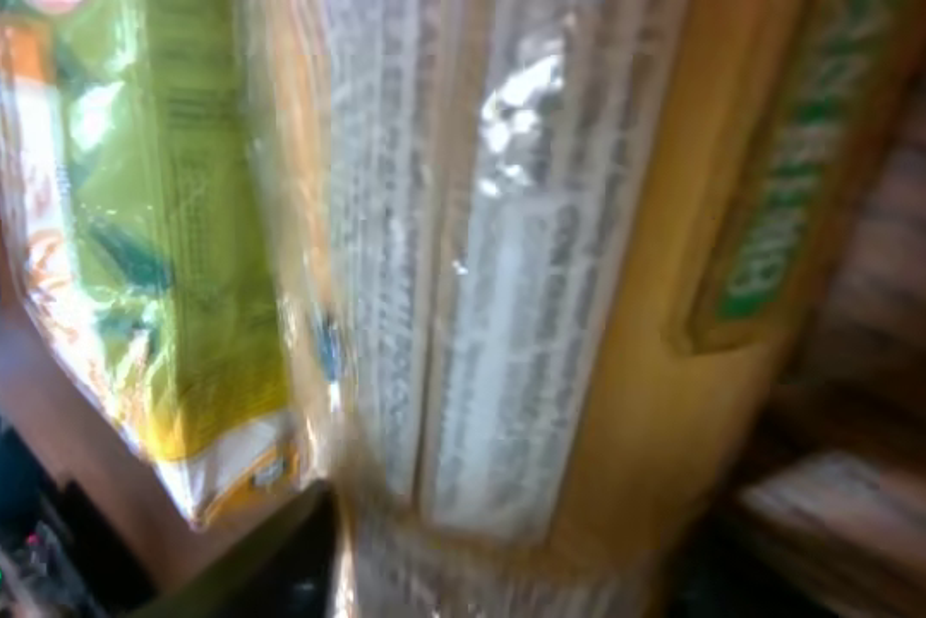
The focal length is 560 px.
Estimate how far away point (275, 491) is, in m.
0.14
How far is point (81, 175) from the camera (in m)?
0.08
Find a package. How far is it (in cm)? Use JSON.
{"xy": [108, 86], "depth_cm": 7.7}
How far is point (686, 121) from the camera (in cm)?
4.9
